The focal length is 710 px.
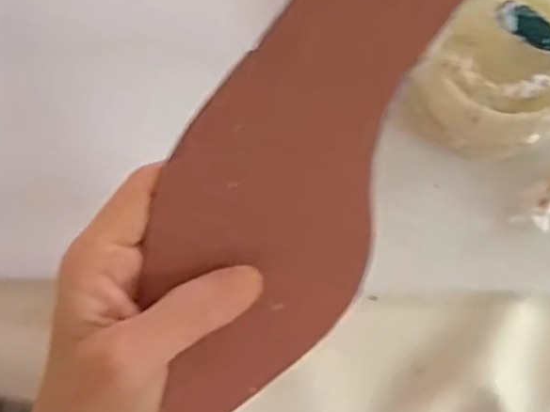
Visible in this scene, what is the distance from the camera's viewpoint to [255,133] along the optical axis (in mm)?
256

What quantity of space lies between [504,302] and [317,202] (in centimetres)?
12.1

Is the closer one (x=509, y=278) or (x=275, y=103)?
(x=275, y=103)

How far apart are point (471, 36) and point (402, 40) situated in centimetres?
10.2

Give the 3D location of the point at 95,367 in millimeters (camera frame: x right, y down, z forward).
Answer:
(-61, 54, 256)

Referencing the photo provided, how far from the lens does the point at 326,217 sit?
0.262 meters

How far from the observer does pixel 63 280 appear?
275 mm

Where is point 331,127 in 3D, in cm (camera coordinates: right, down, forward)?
(2.0, -2.8, 25.0)

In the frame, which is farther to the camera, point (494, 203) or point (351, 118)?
point (494, 203)

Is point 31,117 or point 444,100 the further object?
point 31,117

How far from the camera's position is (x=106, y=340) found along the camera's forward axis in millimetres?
259

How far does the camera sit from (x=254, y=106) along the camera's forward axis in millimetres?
254

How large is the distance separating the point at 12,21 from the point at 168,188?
0.499ft

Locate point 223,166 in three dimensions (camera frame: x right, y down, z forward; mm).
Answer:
(-18, -15, 262)

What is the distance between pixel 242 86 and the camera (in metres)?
0.254

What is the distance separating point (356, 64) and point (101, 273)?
0.122 meters

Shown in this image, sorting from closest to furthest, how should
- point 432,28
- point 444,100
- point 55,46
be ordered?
point 432,28, point 444,100, point 55,46

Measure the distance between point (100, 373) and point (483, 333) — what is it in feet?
0.552

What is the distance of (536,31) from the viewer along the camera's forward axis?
29.7cm

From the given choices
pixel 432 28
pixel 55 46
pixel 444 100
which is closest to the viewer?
pixel 432 28

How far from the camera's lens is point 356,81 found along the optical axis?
24.4cm

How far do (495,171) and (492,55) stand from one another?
0.184 feet

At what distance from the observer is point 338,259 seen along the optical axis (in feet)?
0.876
